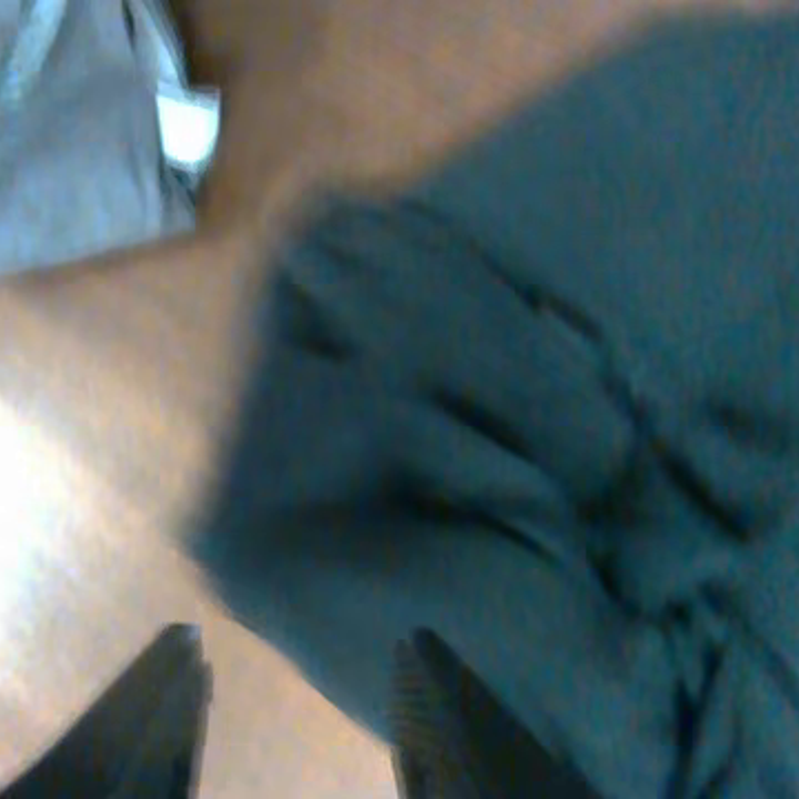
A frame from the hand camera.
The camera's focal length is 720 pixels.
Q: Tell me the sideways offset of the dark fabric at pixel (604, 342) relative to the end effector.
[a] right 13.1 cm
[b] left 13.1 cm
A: a
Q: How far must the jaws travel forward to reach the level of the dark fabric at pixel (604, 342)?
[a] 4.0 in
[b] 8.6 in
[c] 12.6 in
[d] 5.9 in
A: b
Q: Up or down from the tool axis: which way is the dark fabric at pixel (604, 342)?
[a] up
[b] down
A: b
